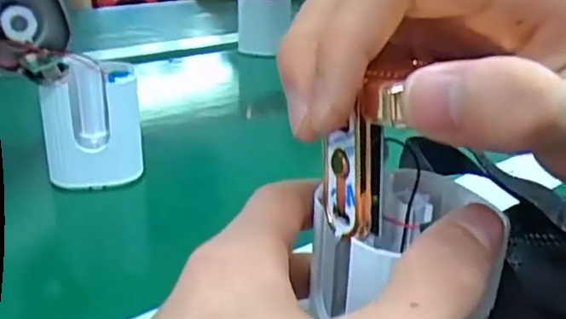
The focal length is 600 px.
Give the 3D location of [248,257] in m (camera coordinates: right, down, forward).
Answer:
(-0.009, 0.024, 0.150)

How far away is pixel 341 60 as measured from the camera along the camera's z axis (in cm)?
15.3

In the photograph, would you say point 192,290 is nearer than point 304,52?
Yes

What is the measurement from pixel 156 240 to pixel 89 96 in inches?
4.25

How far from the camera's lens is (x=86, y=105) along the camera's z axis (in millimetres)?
354

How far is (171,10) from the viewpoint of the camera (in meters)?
0.951

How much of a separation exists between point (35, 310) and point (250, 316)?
0.315 metres

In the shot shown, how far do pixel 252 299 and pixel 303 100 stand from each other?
6.0 cm

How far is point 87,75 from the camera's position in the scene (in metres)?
0.348

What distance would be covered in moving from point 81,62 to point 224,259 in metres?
0.241

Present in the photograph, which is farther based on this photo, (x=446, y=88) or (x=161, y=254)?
(x=161, y=254)

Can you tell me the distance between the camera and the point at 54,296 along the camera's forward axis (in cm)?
39.8

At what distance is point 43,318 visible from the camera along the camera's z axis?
39.9cm

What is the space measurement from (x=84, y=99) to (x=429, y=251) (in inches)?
10.19

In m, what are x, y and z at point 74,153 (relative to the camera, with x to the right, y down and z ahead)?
(-0.119, -0.004, 0.342)

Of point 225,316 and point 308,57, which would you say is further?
point 308,57

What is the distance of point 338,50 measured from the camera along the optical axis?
153 millimetres

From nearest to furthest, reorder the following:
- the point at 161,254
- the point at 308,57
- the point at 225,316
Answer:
the point at 225,316, the point at 308,57, the point at 161,254

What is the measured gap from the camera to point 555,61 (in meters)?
0.159

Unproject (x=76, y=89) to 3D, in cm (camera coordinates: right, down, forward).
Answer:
(-12.0, -4.0, 34.9)

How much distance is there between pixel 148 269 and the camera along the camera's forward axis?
40.8 cm

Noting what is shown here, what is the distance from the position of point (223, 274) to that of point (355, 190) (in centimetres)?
4.8

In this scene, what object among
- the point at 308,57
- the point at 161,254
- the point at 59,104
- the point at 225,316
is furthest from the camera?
the point at 161,254
